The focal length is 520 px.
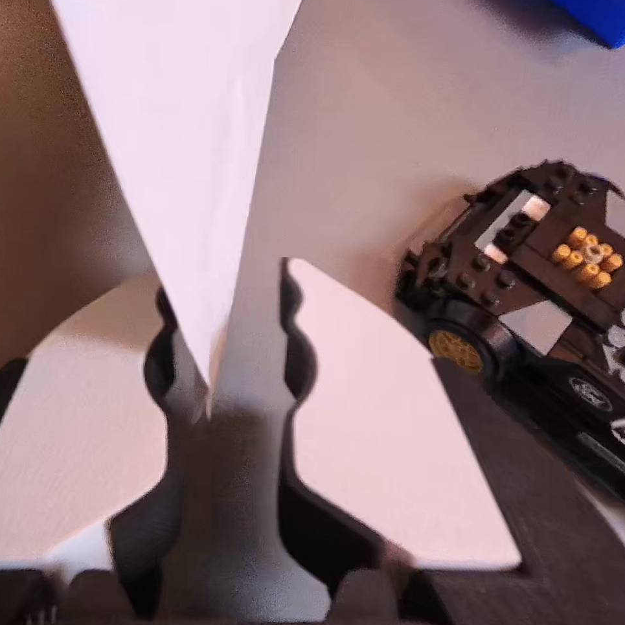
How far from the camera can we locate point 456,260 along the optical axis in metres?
0.16

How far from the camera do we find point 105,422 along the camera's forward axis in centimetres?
7.7

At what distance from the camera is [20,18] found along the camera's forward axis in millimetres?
211

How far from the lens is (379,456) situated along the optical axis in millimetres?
79

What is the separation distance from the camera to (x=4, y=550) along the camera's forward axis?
5.9 cm

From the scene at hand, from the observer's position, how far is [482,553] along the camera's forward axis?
6.8cm

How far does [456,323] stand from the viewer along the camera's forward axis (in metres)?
0.16

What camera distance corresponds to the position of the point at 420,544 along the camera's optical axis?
0.223 feet

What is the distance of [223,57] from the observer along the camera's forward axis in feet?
0.27

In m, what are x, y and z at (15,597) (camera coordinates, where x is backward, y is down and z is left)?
(-0.055, 0.032, 0.034)
